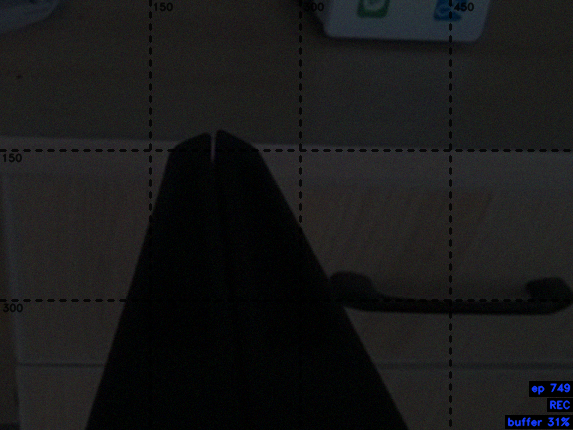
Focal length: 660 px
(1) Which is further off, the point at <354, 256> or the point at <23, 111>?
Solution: the point at <354, 256>
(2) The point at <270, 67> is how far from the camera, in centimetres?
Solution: ~34.2 centimetres
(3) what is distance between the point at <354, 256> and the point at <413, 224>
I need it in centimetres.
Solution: ~3.3 centimetres
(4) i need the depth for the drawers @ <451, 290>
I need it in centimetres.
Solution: ~38.1 centimetres
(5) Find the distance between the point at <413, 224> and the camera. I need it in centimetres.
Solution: ~34.9 centimetres
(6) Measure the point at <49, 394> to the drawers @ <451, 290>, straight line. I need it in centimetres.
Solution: ~23.1 centimetres
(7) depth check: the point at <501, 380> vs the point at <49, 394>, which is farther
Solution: the point at <501, 380>
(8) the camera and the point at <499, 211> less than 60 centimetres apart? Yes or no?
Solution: yes
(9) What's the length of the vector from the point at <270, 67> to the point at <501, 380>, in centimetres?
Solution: ~24.5 centimetres
